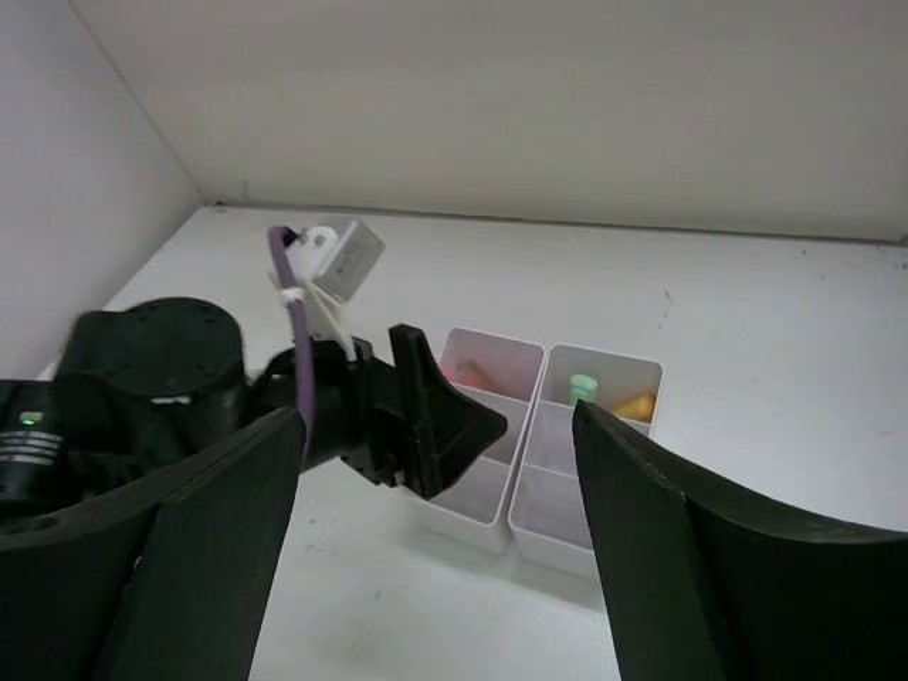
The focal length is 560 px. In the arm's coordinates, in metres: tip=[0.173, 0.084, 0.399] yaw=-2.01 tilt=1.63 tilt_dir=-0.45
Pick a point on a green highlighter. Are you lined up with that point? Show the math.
Green highlighter: at (585, 383)
Going straight down, the gripper lands: below the image
Error right in the image ≈ 0.063 m
Error up in the image ≈ 0.209 m
Image right, in the arm's axes = (cos(yaw), sin(yaw)) = (cos(-2.01), sin(-2.01)) = (-0.425, -0.905)
Image up, in the arm's axes = (-sin(yaw), cos(yaw)) = (0.905, -0.425)
Move = error right * image right + error up * image up = 0.063 * (-0.425, -0.905) + 0.209 * (0.905, -0.425) = (0.162, -0.146) m
Target = tip + move = (0.173, 0.084) + (0.162, -0.146) = (0.335, -0.062) m
Length of the move = sqrt(0.162^2 + (-0.146)^2) = 0.218 m
Lined up (within 0.02 m)? 0.218 >= 0.02, so no
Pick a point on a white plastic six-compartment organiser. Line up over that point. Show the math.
White plastic six-compartment organiser: at (518, 493)
Going straight down, the gripper lands: below the image
Error right in the image ≈ -0.004 m
Error up in the image ≈ 0.140 m
Image right, in the arm's axes = (cos(yaw), sin(yaw)) = (cos(-2.01), sin(-2.01)) = (-0.425, -0.905)
Image up, in the arm's axes = (-sin(yaw), cos(yaw)) = (0.905, -0.425)
Move = error right * image right + error up * image up = -0.004 * (-0.425, -0.905) + 0.140 * (0.905, -0.425) = (0.128, -0.056) m
Target = tip + move = (0.173, 0.084) + (0.128, -0.056) = (0.301, 0.028) m
Length of the move = sqrt(0.128^2 + (-0.056)^2) = 0.140 m
Lined up to begin with (within 0.02 m)? 0.140 >= 0.02, so no
